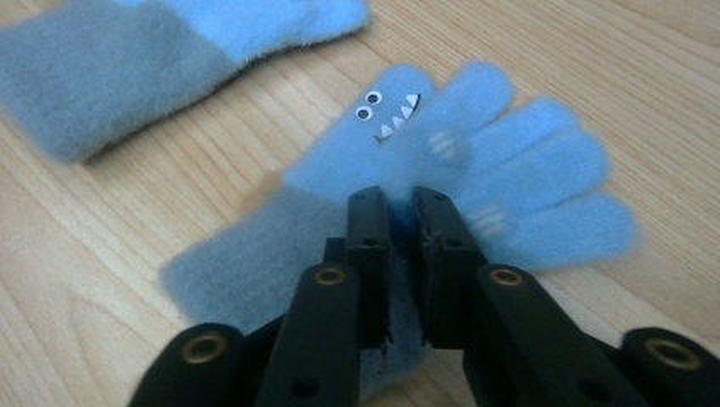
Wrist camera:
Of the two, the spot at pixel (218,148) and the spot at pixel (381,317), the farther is the spot at pixel (218,148).
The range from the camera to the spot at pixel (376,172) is 10.2 cm.
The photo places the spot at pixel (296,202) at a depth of 9.8 cm.
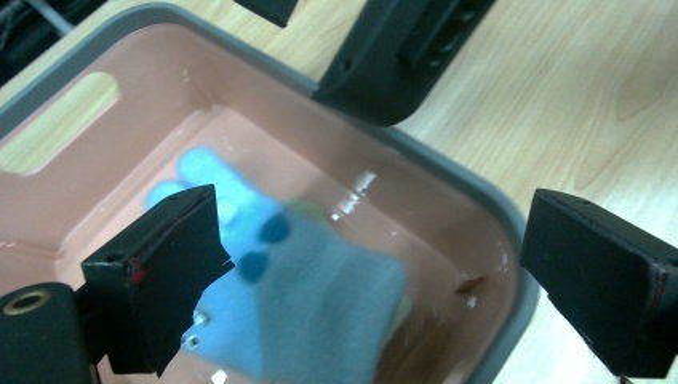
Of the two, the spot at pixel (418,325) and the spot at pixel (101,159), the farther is the spot at pixel (101,159).
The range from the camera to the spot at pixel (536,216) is 9.5 cm.
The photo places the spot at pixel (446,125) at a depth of 24.3 cm.
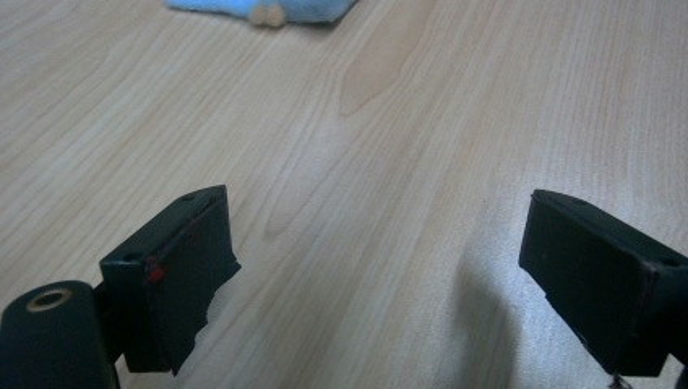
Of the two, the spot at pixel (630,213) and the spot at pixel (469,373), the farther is the spot at pixel (630,213).
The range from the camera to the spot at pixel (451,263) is 11.5 cm.
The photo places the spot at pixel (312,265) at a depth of 11.8 cm.
